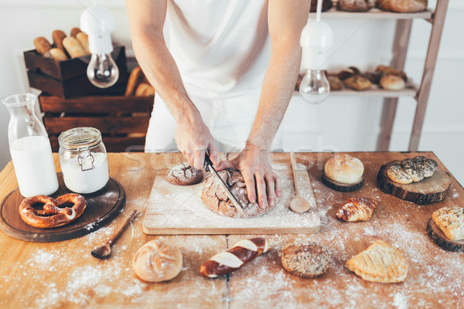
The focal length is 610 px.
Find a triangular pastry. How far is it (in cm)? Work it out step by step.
Pixel: (380, 263)
Opposite edges: (346, 262), (407, 266)
Size in the image = √((407 − 346)² + (266 − 262)²) = 61 px
Actual size ≈ 12.9 cm
Distance from the camera = focal length × actual size ÷ size in the image = 610 × 12.9 ÷ 61 = 129.0 cm
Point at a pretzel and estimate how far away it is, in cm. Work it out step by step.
Pixel: (234, 257)
Opposite edges: (200, 273), (267, 241)
Size in the image = √((267 − 200)² + (273 − 241)²) = 74 px
Actual size ≈ 15.7 cm
Distance from the camera = focal length × actual size ÷ size in the image = 610 × 15.7 ÷ 74 = 129.4 cm
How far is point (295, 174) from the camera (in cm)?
158.3
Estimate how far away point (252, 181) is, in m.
1.45
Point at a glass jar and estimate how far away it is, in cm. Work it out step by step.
Pixel: (83, 160)
Opposite edges: (76, 127), (90, 192)
Size in the image = √((90 − 76)² + (192 − 127)²) = 66 px
Actual size ≈ 16.0 cm
Distance from the camera = focal length × actual size ÷ size in the image = 610 × 16.0 ÷ 66 = 147.9 cm
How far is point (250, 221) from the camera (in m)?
1.41
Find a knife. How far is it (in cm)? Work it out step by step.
Pixel: (223, 185)
Opposite edges: (205, 155), (246, 218)
Size in the image = √((246 − 205)² + (218 − 155)²) = 75 px
Actual size ≈ 18.1 cm
Distance from the camera = focal length × actual size ÷ size in the image = 610 × 18.1 ÷ 75 = 147.2 cm
